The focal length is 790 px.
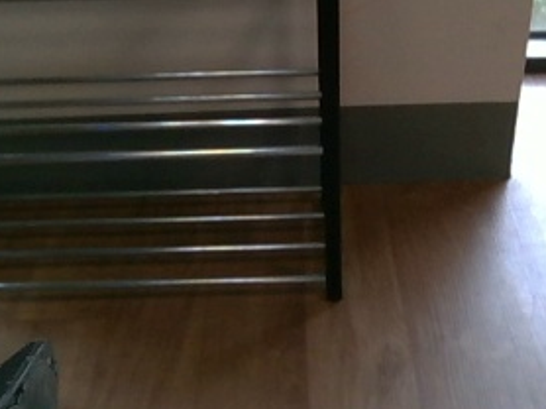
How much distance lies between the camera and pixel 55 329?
33.42 inches

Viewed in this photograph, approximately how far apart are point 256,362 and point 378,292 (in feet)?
0.550

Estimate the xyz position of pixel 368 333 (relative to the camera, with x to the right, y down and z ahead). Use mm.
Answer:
(101, 135, 821)

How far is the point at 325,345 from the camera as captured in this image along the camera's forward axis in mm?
810

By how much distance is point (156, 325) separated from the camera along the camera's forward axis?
2.769ft

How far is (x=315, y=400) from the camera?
0.750 m

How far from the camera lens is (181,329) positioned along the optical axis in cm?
83.9

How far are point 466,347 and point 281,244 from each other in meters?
0.261

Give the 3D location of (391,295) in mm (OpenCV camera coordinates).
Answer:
(133, 102, 869)

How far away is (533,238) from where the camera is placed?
0.948 metres

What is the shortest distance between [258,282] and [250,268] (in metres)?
0.047

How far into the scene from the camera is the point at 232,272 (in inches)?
36.16

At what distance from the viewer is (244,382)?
77.2cm

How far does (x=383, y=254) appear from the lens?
0.932m

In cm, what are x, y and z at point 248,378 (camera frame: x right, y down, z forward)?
(-2.3, 17.1, 77.7)
